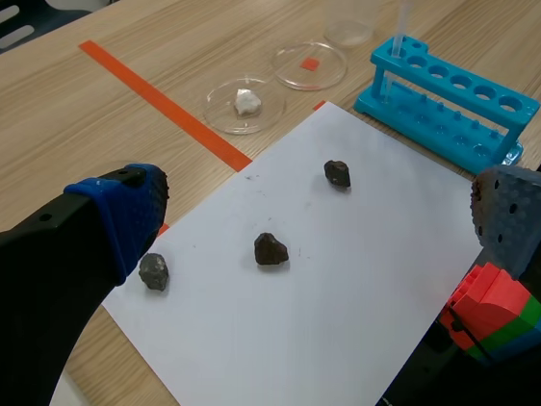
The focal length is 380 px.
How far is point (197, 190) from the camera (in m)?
0.354
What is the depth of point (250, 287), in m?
0.296
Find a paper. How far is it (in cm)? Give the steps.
Pixel: (379, 233)
Endpoints: (230, 178), (394, 377)
Apparent span = √((394 − 230)² + (377 − 178)²) = 258 px
Actual span ≈ 21.3 cm
Depth = focal length × actual span ÷ apparent span = 380 × 21.3 ÷ 258 = 31.4 cm
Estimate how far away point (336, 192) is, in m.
0.348
